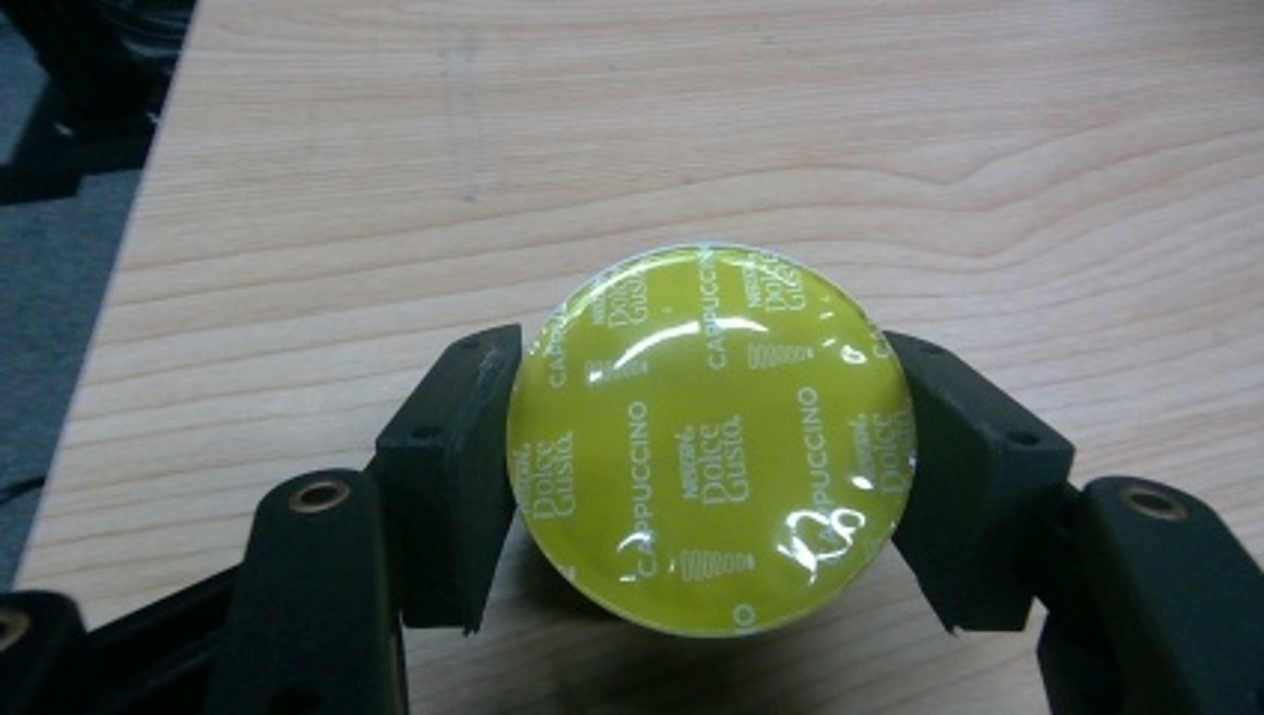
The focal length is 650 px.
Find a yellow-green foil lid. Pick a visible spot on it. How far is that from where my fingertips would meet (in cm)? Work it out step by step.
Where the fingertips would meet: at (687, 400), depth ≈ 11.4 cm
Yellow-green foil lid: at (713, 439), depth ≈ 7.3 cm
Forward = object depth - fingertip depth = 7.3 - 11.4 = -4.1 cm
Right of the fingertips ≈ 0.0 cm
Down from the fingertips ≈ 0.2 cm
Straight-line distance = sqrt(forward^2 + right^2 + down^2) = sqrt((-4.1)^2 + 0.0^2 + 0.2^2) = 4.1 cm
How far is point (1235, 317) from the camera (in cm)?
14.2
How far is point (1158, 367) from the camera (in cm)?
13.4
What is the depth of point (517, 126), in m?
0.177
